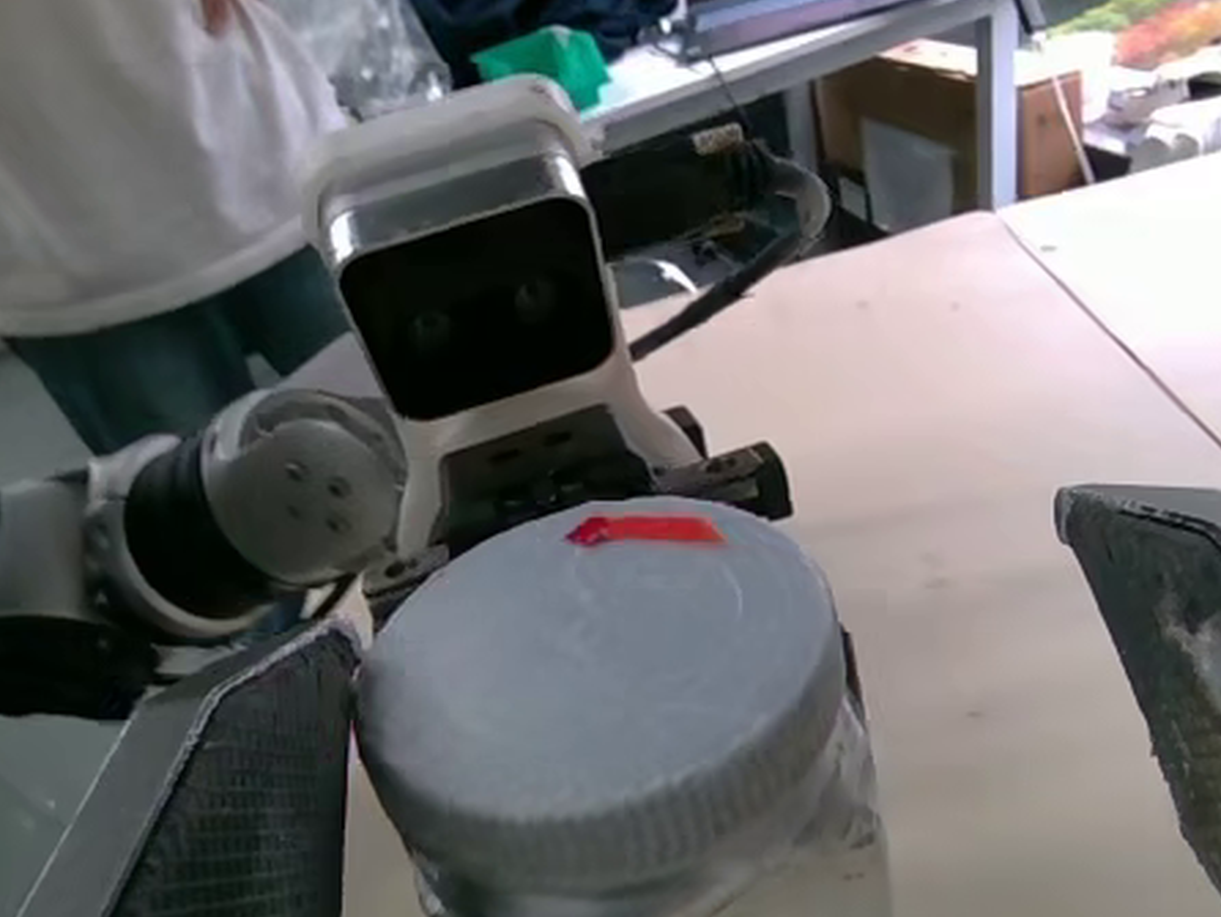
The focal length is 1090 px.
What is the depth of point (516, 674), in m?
0.10
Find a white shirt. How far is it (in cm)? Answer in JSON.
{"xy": [105, 149], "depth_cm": 92.7}
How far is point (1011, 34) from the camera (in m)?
1.31
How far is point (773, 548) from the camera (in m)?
0.11
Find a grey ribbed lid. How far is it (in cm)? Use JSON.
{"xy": [579, 715], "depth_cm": 8.7}
